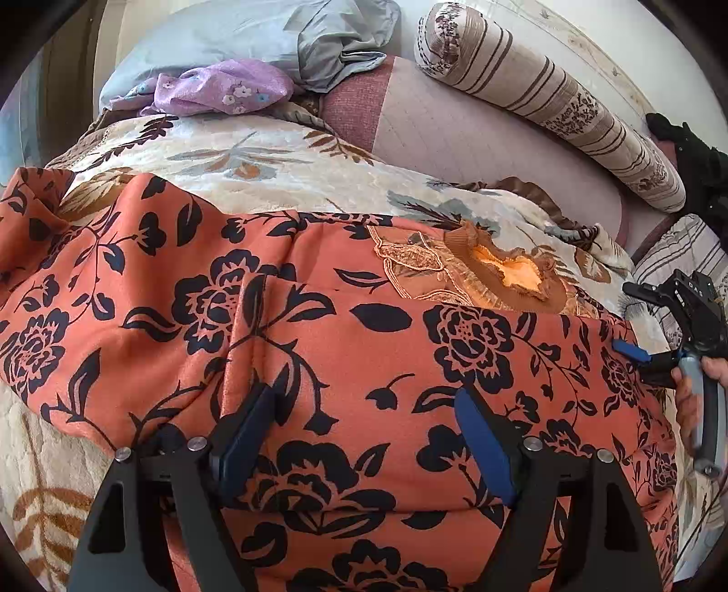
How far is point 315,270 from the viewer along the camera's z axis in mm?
176

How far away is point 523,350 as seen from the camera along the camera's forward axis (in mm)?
169

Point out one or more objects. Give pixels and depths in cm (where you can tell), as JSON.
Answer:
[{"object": "grey-blue pillow", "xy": [255, 36]}, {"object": "leaf-patterned blanket", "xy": [255, 159], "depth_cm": 27.1}, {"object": "striped bolster", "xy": [546, 95]}, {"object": "purple floral cloth", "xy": [218, 86]}]

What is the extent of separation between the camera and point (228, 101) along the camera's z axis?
0.884 feet

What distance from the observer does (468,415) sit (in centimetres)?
10.1

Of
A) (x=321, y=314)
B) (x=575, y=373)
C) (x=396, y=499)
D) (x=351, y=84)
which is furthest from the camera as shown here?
(x=351, y=84)

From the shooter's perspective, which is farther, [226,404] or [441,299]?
[441,299]

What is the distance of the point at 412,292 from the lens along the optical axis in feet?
0.60

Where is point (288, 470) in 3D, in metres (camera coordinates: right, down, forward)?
(-0.029, 0.062, 0.095)

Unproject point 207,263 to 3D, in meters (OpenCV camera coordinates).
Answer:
(-0.095, -0.030, 0.151)

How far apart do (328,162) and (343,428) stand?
1.006 feet

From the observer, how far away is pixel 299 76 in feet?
1.04

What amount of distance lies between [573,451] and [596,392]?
0.243ft

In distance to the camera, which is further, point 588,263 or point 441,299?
point 588,263

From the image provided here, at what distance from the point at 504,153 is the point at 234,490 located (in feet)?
1.75

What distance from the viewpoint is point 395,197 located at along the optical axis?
291 mm

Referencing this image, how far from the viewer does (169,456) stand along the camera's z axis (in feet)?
0.20

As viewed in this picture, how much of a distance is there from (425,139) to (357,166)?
15.1 centimetres
